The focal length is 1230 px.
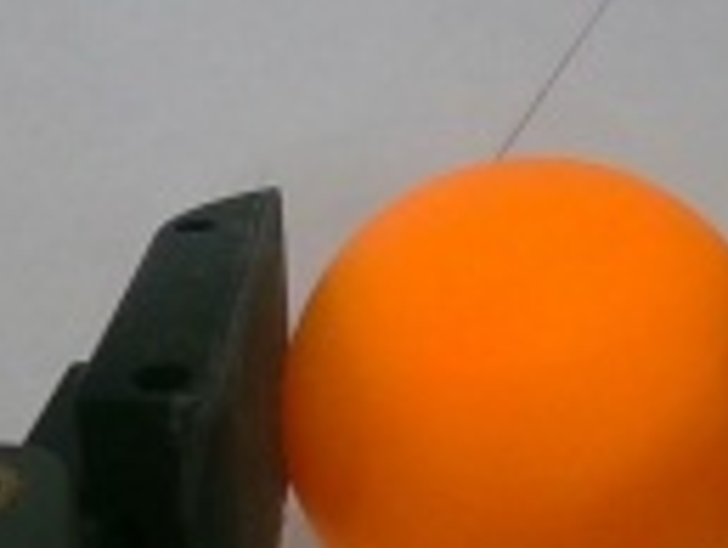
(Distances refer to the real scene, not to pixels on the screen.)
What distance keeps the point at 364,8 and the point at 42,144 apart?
0.045 metres

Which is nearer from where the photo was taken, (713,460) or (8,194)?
(713,460)

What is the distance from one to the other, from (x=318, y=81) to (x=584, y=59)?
36mm

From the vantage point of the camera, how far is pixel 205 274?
0.307ft

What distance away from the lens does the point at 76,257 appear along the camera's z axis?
14.2cm

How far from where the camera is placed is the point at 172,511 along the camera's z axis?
76mm

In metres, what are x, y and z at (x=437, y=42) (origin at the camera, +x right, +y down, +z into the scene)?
(0.010, -0.030, 0.164)

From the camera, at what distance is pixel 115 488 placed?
0.076m

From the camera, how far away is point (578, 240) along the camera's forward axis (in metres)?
0.078

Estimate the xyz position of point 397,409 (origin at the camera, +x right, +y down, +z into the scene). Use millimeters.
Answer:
(2, 9, 76)

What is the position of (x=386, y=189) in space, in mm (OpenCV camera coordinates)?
(3, -10, 152)

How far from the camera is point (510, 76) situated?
0.162 metres

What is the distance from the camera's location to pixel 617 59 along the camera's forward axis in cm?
16.6

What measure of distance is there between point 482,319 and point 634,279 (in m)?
0.010

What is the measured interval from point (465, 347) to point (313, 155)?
0.268 feet

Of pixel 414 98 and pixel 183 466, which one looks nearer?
pixel 183 466

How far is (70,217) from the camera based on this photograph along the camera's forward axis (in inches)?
5.71

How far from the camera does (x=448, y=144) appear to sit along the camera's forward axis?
0.156 m
